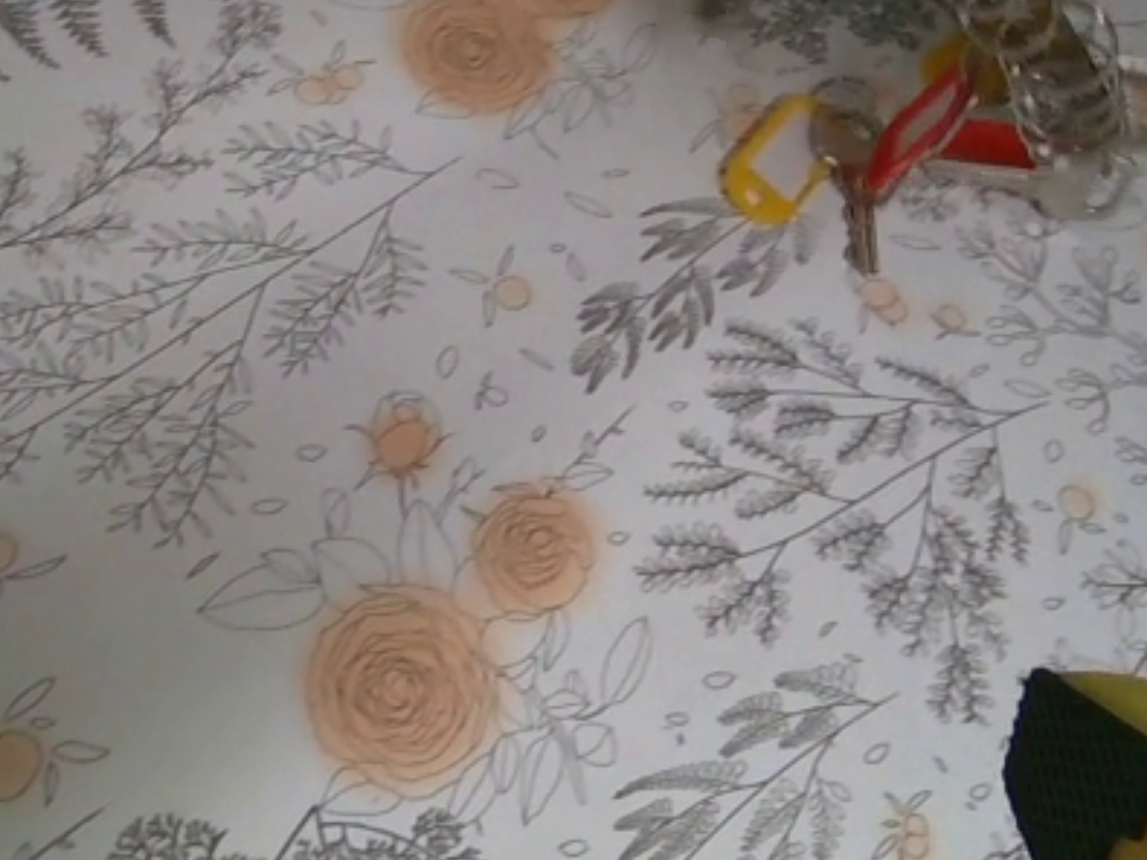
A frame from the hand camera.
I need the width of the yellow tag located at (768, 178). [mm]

24 millimetres

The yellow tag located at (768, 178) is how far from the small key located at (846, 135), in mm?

30 millimetres

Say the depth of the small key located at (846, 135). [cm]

31.8 centimetres

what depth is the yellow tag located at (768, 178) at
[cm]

30.9 centimetres

